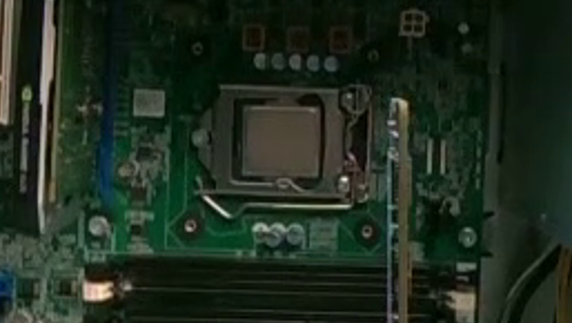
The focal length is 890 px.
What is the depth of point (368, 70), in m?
0.38
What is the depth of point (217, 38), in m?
0.37
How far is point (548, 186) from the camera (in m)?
0.31
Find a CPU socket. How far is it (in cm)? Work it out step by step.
Position in the image: (272, 143)
Endpoints: (196, 143), (368, 146)
Size in the image = sqrt((368 - 196)^2 + (146 - 143)^2) = 172 px
Real size: about 7.2 cm
Depth = focal length * real size / size in the image = 890 * 7.2 / 172 = 37.3 cm
